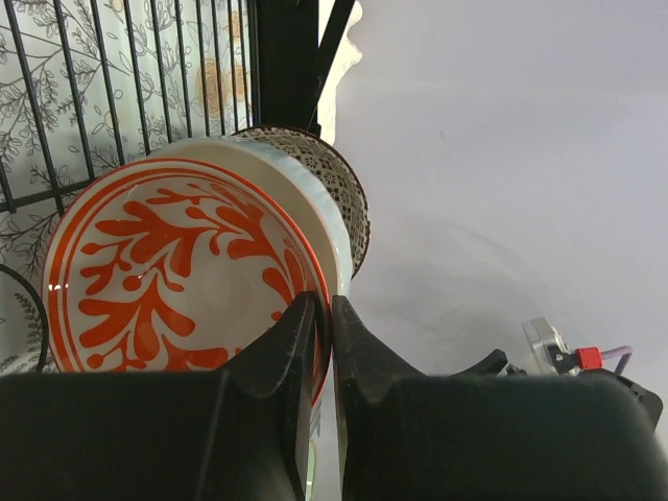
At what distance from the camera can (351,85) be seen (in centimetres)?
52.3

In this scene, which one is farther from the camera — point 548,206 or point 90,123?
point 548,206

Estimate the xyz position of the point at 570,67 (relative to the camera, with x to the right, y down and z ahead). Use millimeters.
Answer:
(276, -211, 457)

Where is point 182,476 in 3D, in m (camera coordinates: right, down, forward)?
(-0.011, 0.017, 0.031)

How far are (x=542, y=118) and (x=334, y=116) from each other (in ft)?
0.814

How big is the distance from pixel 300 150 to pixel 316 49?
0.290ft

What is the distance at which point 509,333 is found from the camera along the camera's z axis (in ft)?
1.874

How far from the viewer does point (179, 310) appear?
0.584 ft

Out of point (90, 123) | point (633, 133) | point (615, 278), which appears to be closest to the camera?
point (90, 123)

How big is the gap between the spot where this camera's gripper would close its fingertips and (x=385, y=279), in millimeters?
457

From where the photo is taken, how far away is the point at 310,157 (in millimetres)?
225

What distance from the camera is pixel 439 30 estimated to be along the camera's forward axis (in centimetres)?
47.9

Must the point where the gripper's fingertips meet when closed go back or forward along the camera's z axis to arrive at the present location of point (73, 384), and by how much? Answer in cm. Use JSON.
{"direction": "back", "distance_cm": 11.6}

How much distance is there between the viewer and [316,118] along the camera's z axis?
286 millimetres

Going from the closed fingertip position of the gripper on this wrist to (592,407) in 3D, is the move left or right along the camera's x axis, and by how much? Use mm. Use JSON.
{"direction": "right", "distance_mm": 22}

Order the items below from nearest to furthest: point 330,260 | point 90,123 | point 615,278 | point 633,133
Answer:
point 330,260 < point 90,123 < point 633,133 < point 615,278

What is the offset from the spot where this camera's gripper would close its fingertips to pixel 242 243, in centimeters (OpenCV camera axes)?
(-3.3, -2.2, 2.1)

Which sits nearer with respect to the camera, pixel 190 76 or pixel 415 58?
pixel 190 76

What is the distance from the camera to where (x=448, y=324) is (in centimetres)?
59.2

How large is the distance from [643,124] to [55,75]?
556 mm

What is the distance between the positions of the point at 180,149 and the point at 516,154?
0.450m

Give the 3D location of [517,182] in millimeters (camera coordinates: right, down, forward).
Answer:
(239, -90, 509)

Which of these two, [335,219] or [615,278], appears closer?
[335,219]

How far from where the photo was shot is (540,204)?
0.510 meters

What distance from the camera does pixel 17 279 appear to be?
0.165 m

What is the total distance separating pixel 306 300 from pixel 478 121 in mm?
448

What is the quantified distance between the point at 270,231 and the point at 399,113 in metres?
0.414
